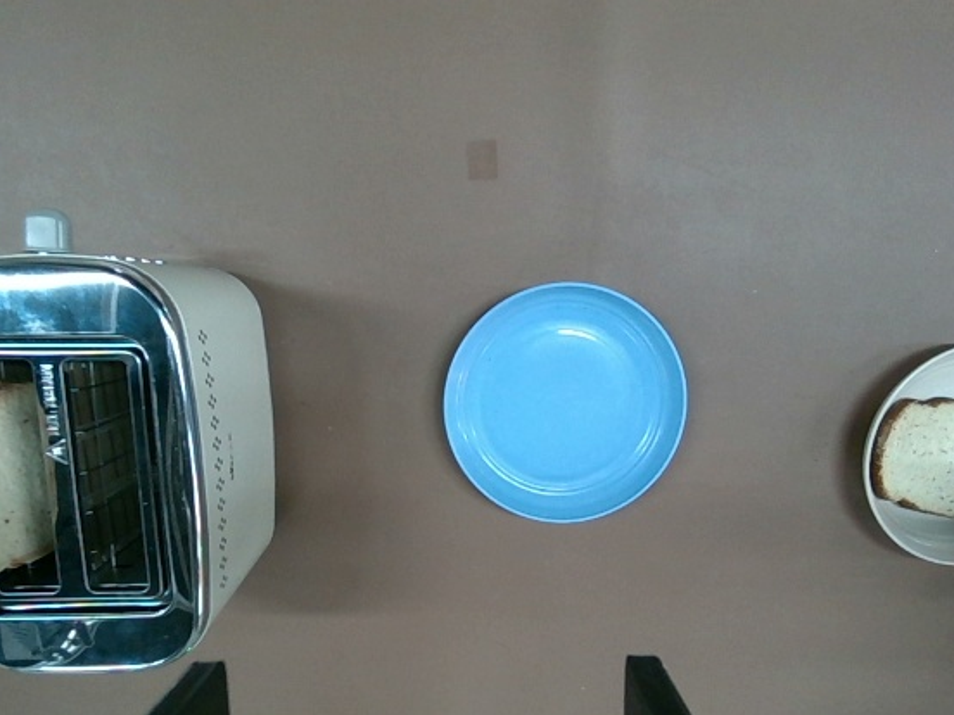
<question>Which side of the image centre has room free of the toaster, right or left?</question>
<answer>Right.</answer>
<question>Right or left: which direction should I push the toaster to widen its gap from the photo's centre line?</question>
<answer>Left.</answer>
